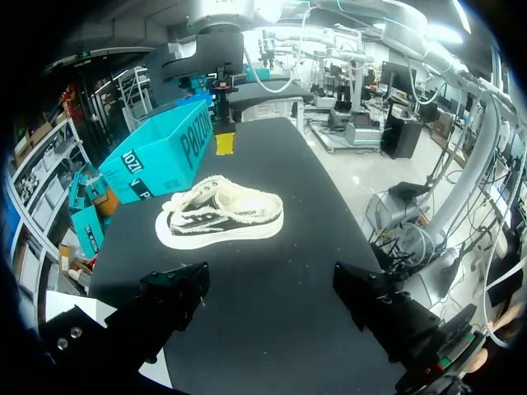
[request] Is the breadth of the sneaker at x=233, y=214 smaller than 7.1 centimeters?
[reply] no
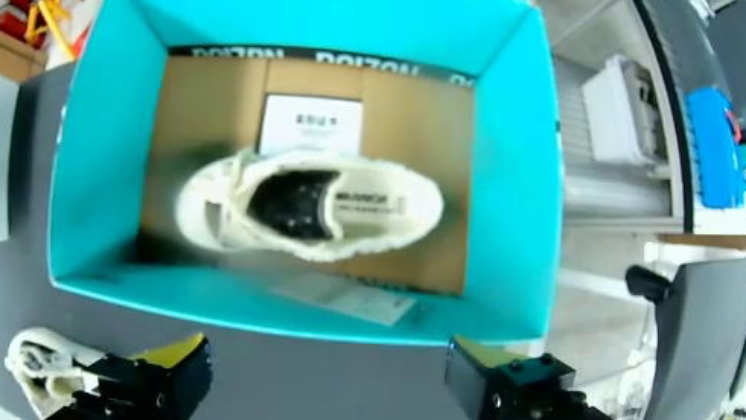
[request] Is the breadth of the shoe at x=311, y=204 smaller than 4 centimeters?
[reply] no
